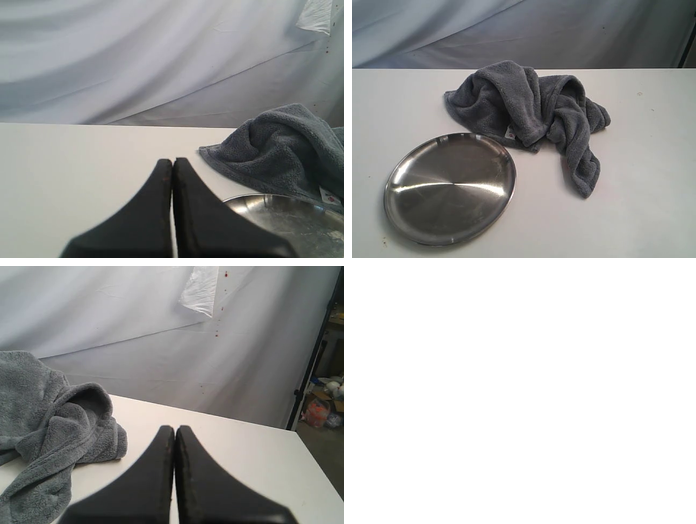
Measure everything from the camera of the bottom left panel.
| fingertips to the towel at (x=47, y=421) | 38.6 centimeters |
